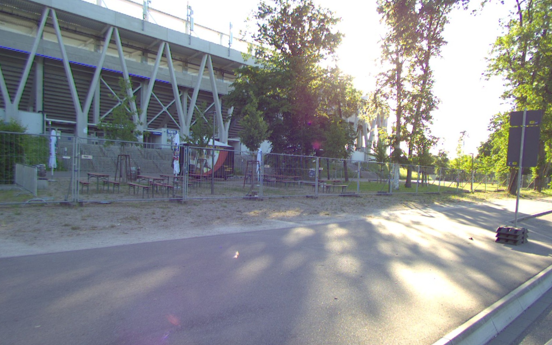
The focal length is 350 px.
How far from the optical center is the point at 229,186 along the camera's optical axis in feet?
75.1

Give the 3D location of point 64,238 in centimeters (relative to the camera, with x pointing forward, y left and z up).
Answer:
(597, 370, -112)

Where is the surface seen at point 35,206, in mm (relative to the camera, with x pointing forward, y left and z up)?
(9544, 6753, -913)

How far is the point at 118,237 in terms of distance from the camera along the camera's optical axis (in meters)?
6.37

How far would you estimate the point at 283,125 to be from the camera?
107 ft

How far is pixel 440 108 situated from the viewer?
29.3 m

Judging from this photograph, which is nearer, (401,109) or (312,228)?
(312,228)

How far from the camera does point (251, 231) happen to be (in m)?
7.68

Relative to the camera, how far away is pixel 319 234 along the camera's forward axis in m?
7.57

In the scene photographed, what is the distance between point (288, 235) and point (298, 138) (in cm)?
2548

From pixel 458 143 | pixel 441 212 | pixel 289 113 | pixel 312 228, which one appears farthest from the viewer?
pixel 458 143

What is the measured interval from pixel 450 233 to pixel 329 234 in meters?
3.28

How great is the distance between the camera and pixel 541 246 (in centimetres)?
751

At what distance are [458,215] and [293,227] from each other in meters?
7.58

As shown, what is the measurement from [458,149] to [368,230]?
49235 millimetres

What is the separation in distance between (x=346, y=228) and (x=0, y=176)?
13459mm

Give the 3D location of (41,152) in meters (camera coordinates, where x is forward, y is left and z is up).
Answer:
(36.99, 25.39, 2.05)

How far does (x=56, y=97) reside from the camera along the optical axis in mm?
59152

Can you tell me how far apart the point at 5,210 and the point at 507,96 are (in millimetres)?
37063

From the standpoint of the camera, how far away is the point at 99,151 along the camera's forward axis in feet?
147

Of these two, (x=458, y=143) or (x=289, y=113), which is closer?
(x=289, y=113)

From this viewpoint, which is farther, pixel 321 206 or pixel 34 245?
pixel 321 206

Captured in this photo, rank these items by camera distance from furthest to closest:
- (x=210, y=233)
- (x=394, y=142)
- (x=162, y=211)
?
(x=394, y=142)
(x=162, y=211)
(x=210, y=233)
